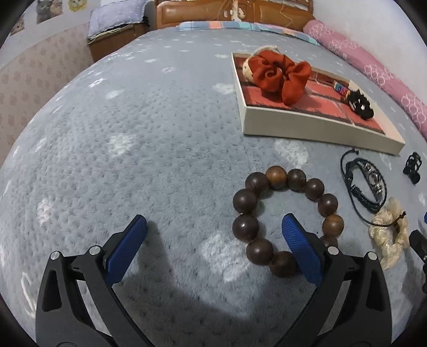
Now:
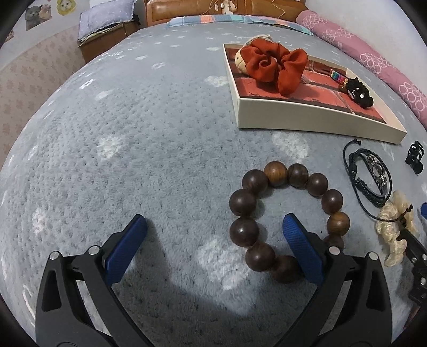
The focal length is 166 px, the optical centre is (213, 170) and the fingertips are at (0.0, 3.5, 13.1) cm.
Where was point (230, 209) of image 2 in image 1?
[233, 206]
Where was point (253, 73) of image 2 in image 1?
[259, 83]
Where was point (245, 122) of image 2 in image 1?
[250, 128]
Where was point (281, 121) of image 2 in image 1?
[283, 129]
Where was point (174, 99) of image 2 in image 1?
[184, 104]
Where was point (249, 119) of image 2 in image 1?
[254, 127]
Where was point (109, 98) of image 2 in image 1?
[119, 98]
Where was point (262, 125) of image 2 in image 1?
[266, 133]
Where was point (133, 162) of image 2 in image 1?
[143, 160]
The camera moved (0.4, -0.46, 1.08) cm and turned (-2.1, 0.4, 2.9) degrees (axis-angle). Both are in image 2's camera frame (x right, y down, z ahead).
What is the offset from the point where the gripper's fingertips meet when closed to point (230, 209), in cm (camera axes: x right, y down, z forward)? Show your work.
Same point in image 1: (233, 206)
Lens distortion: small
Without the rotation = (233, 206) rotated by (2.1, -0.4, -2.9) degrees = (233, 199)
Shift in y = 199 - 209 = -10 px
Pixels from centre = 199 - 170 = 29 px
Depth = (focal length * move down - pixels from centre * move ahead) / shift = (166 * (-0.46) - 29 * 1.08) / (-10) = (-76.36 - 31.32) / (-10) = -107.68 / (-10) = 10.8 cm
Right of the camera = (x - centre x) * depth / focal length = (230 - 213) * 10.8 / 166 = 1.1 cm
Down from the camera = (y - centre y) * depth / focal length = (209 - 170) * 10.8 / 166 = 2.5 cm
Offset = (right, down, depth) - fingertips = (1.1, 2.5, 10.8) - (0.0, 3.5, 13.1) = (1.1, -1.0, -2.3) cm
Would the fingertips close on that exact spot? maybe
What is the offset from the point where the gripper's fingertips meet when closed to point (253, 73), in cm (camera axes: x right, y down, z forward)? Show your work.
Same point in image 1: (259, 83)
Lens distortion: too large to triangulate
Depth ~ 18.7 cm
Right of the camera ~ 5.2 cm
Down from the camera ~ -12.7 cm
Offset = (right, down, depth) - fingertips = (5.2, -12.7, 18.7) - (0.0, 3.5, 13.1) = (5.2, -16.2, 5.6) cm
Would the fingertips close on that exact spot? no
